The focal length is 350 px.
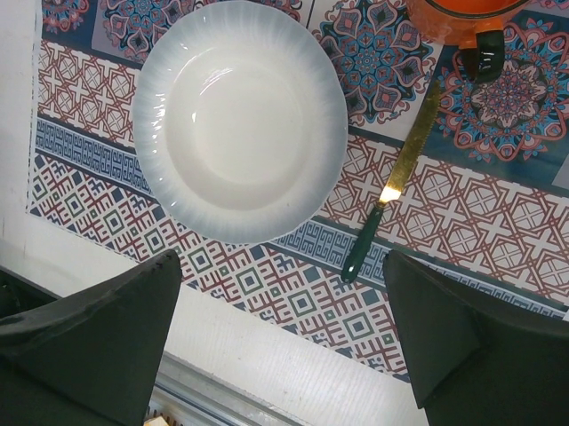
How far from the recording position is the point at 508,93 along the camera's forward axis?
27.2 cm

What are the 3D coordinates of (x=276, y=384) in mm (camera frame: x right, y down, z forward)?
(-10, 197, 400)

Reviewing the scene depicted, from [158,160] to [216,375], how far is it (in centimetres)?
27.0

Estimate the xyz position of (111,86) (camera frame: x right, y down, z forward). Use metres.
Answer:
(-0.192, -0.142, 0.378)

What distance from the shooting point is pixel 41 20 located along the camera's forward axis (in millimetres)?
388

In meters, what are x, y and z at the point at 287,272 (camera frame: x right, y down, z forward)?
(0.002, 0.060, 0.363)

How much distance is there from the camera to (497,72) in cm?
21.5

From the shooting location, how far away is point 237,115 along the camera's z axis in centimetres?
33.3

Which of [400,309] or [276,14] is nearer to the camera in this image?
[400,309]

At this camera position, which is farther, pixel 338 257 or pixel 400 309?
pixel 338 257

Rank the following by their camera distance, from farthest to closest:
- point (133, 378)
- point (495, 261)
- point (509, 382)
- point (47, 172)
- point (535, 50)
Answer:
point (47, 172)
point (495, 261)
point (535, 50)
point (133, 378)
point (509, 382)

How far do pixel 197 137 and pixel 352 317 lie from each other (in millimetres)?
241

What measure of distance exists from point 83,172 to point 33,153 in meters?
0.082

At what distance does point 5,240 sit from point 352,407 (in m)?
0.515

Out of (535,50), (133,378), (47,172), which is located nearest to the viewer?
(133,378)

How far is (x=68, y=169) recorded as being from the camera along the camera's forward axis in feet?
1.387

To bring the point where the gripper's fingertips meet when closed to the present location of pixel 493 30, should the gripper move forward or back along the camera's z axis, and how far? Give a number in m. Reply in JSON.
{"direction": "forward", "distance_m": 0.056}

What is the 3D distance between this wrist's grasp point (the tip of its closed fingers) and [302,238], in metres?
0.201

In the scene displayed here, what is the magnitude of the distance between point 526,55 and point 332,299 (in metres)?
0.266

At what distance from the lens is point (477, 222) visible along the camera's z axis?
0.979 ft

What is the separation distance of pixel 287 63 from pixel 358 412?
0.362 m

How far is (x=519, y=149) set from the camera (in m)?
0.278

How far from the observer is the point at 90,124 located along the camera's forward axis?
39.8cm

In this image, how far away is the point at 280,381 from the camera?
0.398m

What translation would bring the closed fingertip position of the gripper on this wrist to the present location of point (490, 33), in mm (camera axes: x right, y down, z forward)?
(124, -127, 57)

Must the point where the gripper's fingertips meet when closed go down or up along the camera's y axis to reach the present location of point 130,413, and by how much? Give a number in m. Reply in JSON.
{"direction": "down", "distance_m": 0.041}
